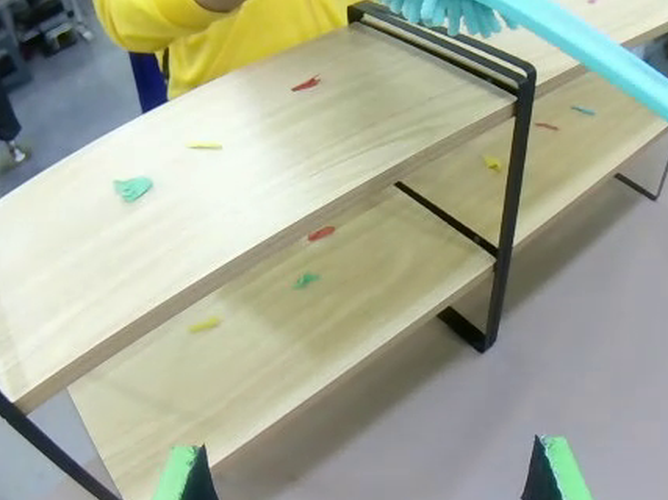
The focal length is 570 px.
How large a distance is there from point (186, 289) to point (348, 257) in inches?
10.82

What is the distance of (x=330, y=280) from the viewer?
53.9 cm

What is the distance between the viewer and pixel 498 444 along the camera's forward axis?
567 millimetres

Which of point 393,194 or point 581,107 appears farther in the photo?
point 581,107

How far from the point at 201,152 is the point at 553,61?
1.055 feet

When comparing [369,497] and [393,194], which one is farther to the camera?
[393,194]

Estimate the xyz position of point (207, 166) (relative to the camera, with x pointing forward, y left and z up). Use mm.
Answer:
(375, 85, 57)

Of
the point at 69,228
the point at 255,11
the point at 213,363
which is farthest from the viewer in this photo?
the point at 255,11

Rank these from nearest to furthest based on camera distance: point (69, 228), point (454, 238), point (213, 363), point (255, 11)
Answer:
1. point (69, 228)
2. point (213, 363)
3. point (454, 238)
4. point (255, 11)

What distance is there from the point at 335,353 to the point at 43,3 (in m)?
4.489

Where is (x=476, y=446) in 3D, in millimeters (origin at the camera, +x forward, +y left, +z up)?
(569, -153, -208)

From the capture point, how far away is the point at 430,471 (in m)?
0.551

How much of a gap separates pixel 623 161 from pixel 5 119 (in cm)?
296.4

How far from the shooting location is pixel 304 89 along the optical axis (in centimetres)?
44.0

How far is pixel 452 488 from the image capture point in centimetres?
53.6

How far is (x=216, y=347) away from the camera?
19.20 inches

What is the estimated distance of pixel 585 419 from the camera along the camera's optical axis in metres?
0.578

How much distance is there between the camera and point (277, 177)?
14.21 inches

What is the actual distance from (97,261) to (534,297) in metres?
0.561

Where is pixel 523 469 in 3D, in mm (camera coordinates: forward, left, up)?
(544, -200, -229)

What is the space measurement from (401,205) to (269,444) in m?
0.296

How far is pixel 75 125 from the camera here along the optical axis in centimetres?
285.3

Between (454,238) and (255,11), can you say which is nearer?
(454,238)
